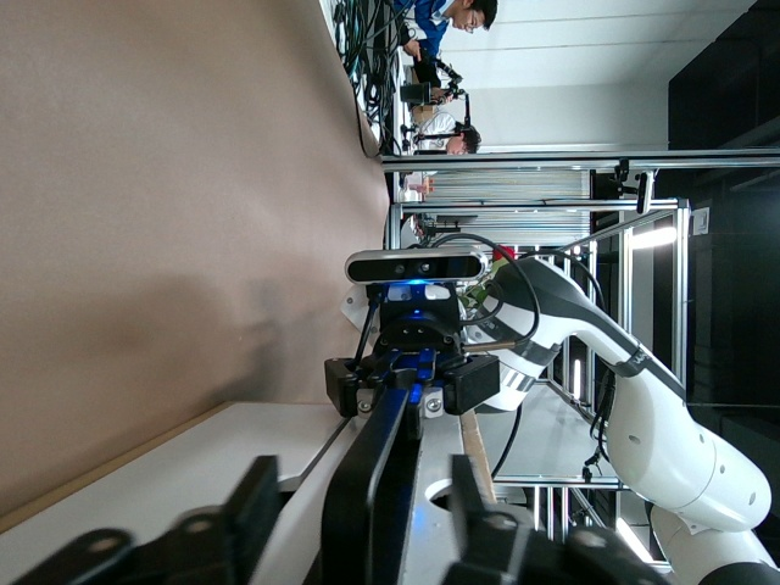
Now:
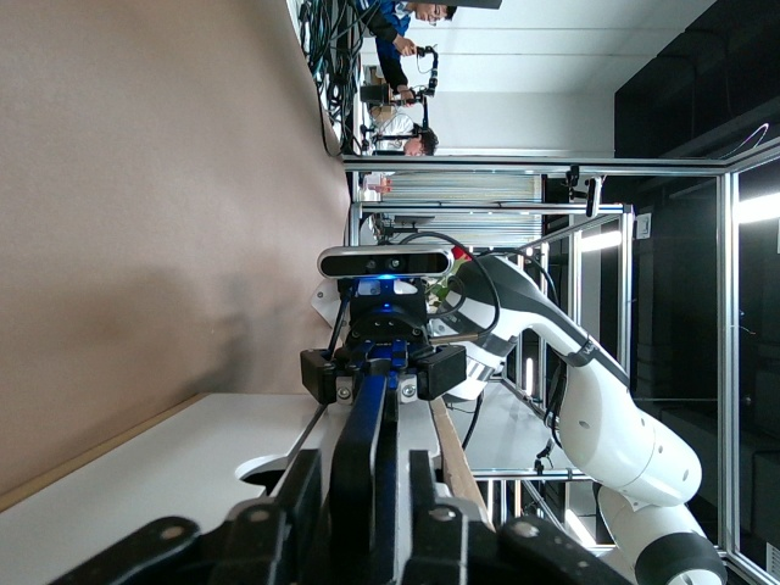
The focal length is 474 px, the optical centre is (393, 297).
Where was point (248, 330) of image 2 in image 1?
[278, 336]
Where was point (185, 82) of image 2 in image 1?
[209, 85]
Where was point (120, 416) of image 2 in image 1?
[137, 428]
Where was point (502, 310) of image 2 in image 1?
[542, 316]
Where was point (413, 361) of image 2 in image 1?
[441, 372]
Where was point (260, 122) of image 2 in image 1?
[291, 124]
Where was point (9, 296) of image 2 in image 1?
[13, 310]
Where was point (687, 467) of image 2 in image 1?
[754, 489]
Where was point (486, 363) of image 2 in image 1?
[526, 373]
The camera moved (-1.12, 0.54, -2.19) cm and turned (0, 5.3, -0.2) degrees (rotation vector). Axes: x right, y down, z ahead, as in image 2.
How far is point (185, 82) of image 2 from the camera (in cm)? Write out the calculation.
Match in image 1: (209, 85)
Lens distortion: small
Without the rotation = (209, 85) rotated by (0, -5.3, 0.2) degrees = (157, 75)
Parallax in x = 157 - 185 = -28 px
Pixels from centre = 157 - 393 = -236 px
Depth = (focal length · move right - pixels from centre · move ahead) / parallax = (474 · (-1.12) - (-236) · (-2.19)) / (-28) = (-530.88 - 516.84) / (-28) = -1047.72 / (-28) = 37.4 cm
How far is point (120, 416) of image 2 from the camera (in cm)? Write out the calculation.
Match in image 1: (137, 428)
Lens distortion: small
Without the rotation = (137, 428) rotated by (0, -5.3, 0.2) degrees = (77, 434)
Parallax in x = 77 - 120 = -43 px
Pixels from centre = 77 - 393 = -316 px
Depth = (focal length · move right - pixels from centre · move ahead) / parallax = (474 · (-1.12) - (-316) · (-2.19)) / (-43) = (-530.88 - 692.04) / (-43) = -1222.92 / (-43) = 28.4 cm
